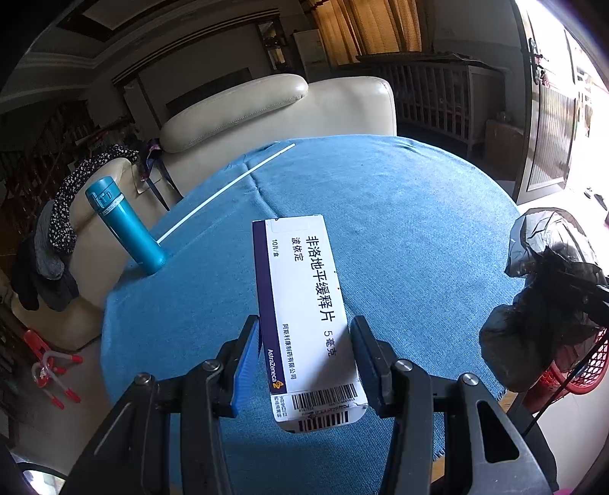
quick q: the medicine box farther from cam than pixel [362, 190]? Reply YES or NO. NO
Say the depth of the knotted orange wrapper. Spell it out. no knotted orange wrapper visible
